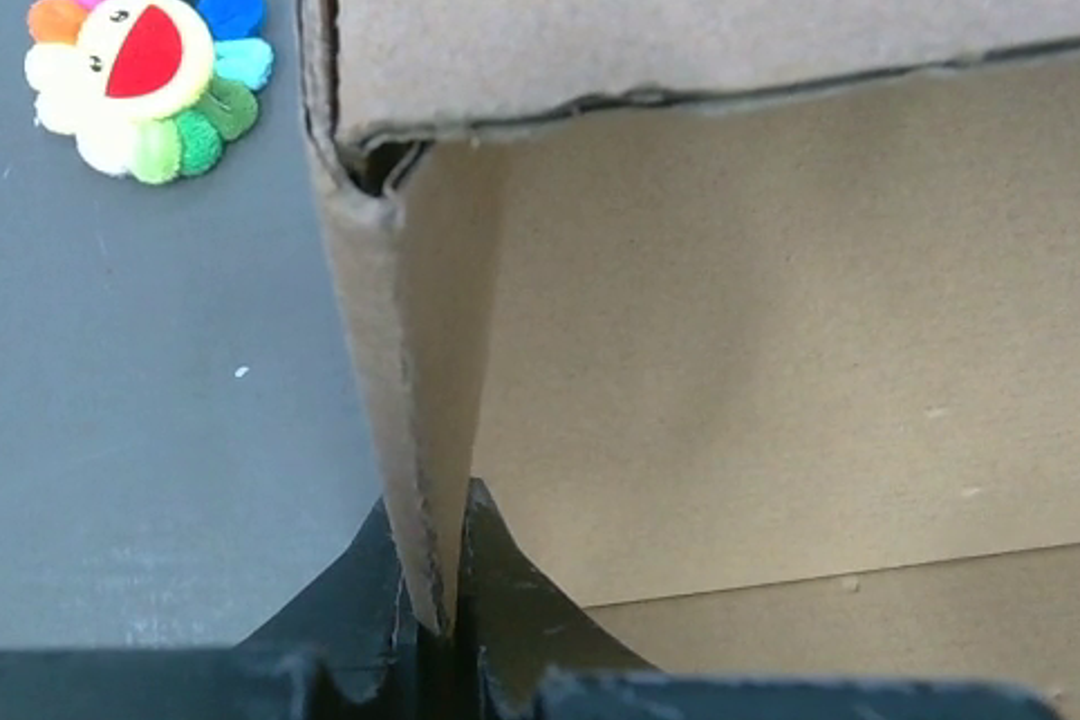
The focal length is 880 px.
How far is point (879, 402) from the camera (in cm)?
17.4
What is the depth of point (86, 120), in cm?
24.9
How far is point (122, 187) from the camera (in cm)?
26.3
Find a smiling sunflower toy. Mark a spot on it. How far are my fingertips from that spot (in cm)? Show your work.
Where the fingertips would meet: at (440, 500), depth ≈ 14.9 cm
Smiling sunflower toy: at (146, 61), depth ≈ 24.9 cm
Ahead = object depth − fingertip depth = 24.9 − 14.9 = 10.0 cm
Right of the fingertips ≈ -8.4 cm
Down from the fingertips ≈ -11.2 cm
Straight-line distance = √(ahead² + right² + down²) = √(10.0² + (-8.4)² + (-11.2)²) = 17.2 cm
